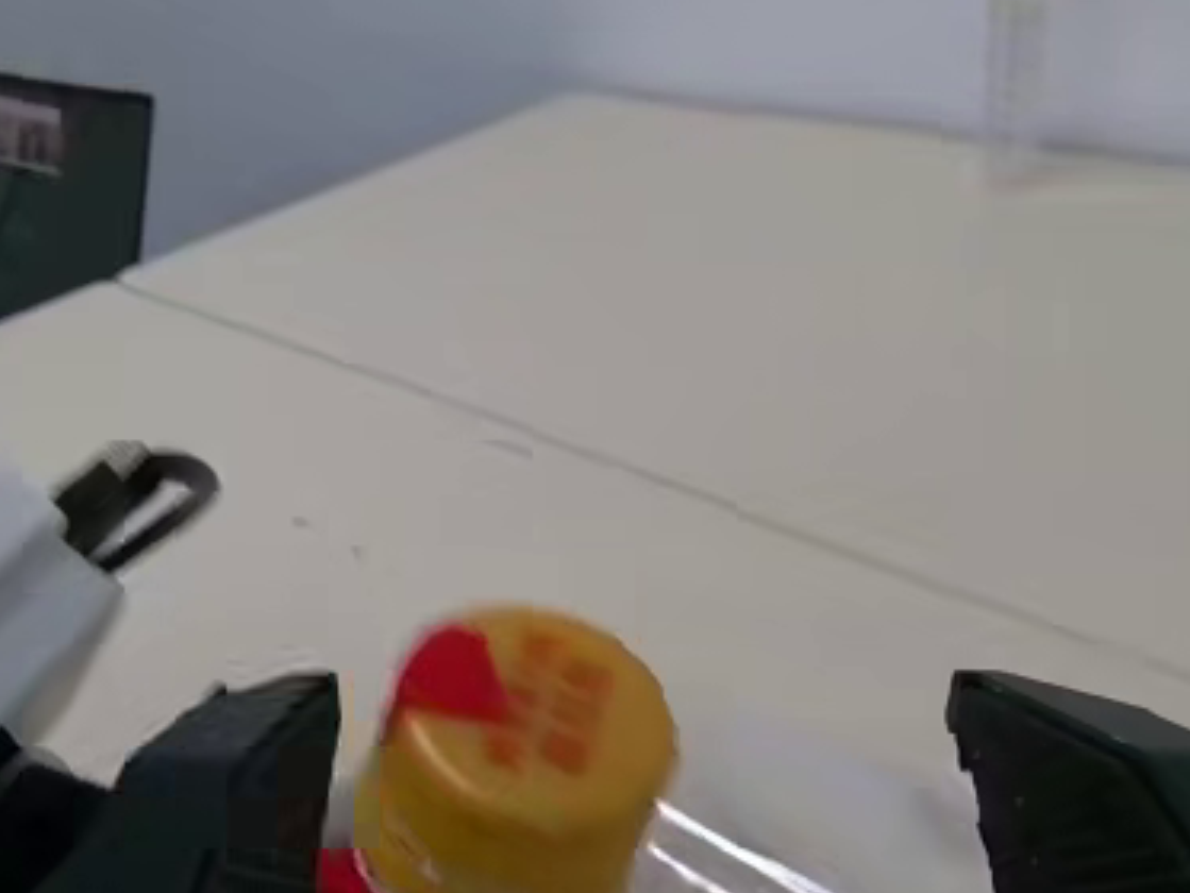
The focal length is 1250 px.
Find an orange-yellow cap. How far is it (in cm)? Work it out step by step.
Pixel: (521, 767)
Endpoints: (387, 728), (646, 827)
Size in pixels = sqrt((646 - 387)^2 + (827 - 728)^2) = 277 px
Real size: about 2.7 cm
Distance = focal length * real size / size in pixels = 1250 * 2.7 / 277 = 12.2 cm
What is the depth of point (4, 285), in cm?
95.7
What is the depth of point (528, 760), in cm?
11.8
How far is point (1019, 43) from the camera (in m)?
0.57
